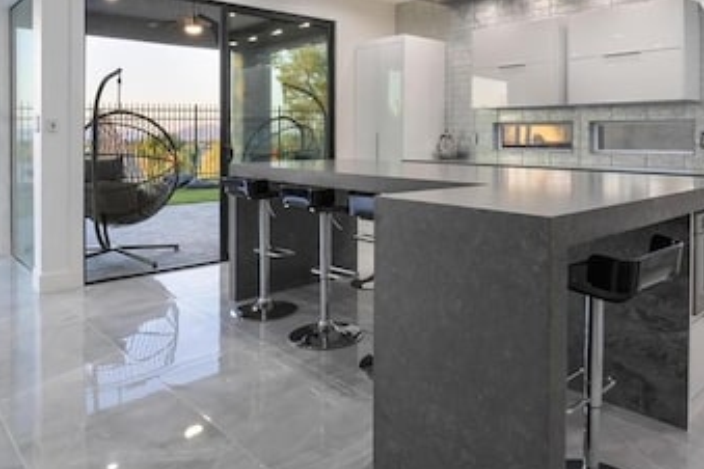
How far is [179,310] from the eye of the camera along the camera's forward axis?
417 centimetres

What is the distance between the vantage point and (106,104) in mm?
5275

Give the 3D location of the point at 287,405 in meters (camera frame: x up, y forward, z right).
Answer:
(-0.72, 2.68, -0.25)

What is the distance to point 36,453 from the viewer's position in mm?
2399

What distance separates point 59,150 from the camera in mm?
4597

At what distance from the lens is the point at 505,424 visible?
1592mm

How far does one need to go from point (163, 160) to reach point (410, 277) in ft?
14.7

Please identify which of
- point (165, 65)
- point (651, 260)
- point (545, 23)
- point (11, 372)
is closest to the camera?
point (651, 260)

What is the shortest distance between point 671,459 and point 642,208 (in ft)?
3.29

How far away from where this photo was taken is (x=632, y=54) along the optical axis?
4029 mm

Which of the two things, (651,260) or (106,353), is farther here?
(106,353)

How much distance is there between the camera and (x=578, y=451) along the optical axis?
2197mm

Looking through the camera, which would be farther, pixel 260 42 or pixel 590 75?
pixel 260 42

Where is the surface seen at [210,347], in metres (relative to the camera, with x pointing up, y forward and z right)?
(-0.60, 3.43, -0.75)

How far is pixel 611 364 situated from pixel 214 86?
13.9ft

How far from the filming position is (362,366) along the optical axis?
3071 millimetres

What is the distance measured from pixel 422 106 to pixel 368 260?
5.61 feet

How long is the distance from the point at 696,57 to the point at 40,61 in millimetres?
4804

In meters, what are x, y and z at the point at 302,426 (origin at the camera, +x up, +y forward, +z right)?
(-0.75, 2.49, -0.18)

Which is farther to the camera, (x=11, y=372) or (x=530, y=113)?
(x=530, y=113)

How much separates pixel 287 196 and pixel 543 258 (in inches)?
86.7

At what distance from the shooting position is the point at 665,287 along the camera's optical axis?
227 centimetres

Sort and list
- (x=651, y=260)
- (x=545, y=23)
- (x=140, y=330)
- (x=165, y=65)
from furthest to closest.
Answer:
(x=165, y=65), (x=545, y=23), (x=140, y=330), (x=651, y=260)
